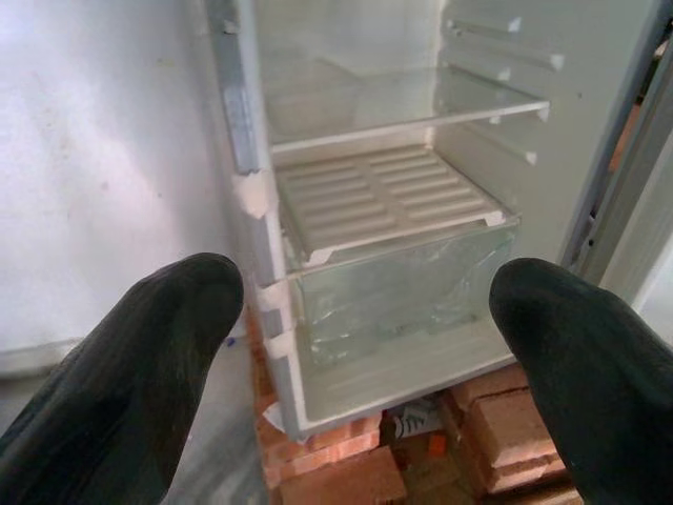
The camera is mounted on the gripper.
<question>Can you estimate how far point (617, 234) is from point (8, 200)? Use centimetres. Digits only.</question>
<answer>94.9</answer>
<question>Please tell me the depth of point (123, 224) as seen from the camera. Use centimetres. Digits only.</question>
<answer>83.4</answer>
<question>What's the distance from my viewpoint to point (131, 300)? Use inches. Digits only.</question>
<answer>2.9</answer>
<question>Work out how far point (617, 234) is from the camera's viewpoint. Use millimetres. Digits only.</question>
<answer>492</answer>
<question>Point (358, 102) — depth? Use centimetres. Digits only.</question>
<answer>69.8</answer>
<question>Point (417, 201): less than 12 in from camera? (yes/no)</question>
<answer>No</answer>
